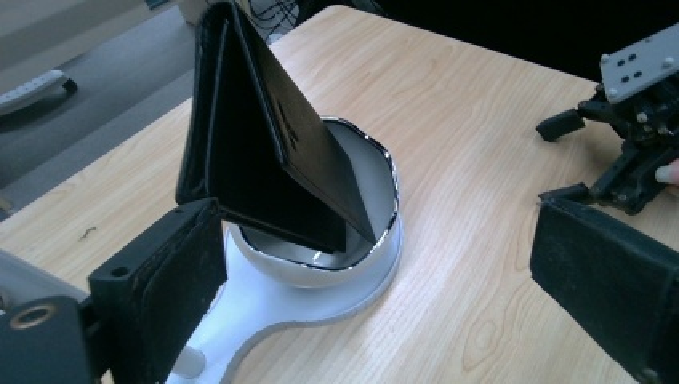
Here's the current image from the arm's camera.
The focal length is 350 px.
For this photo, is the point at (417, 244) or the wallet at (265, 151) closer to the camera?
The wallet at (265, 151)

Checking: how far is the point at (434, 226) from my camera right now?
Approximately 334 mm

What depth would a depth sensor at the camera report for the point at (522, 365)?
Approximately 256 mm

